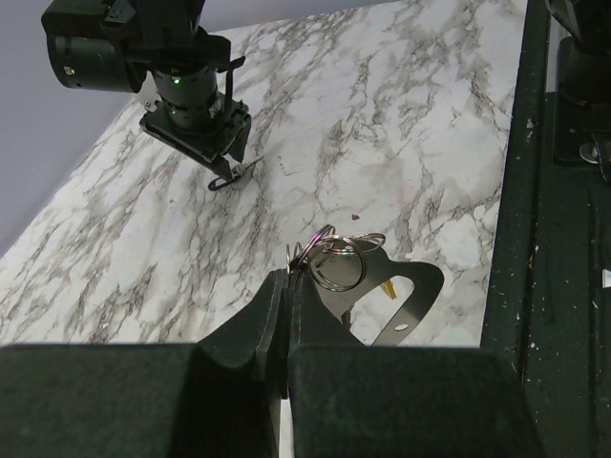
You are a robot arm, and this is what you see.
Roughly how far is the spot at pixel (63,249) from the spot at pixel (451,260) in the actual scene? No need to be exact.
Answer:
0.54 meters
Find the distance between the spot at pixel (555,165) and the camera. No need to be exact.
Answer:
0.37 meters
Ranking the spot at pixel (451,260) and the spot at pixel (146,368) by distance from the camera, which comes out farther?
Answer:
The spot at pixel (451,260)
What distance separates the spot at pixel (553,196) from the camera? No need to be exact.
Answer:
0.35 meters
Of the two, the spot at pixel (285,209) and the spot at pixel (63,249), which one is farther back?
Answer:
The spot at pixel (63,249)
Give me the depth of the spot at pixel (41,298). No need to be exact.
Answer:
0.51 meters
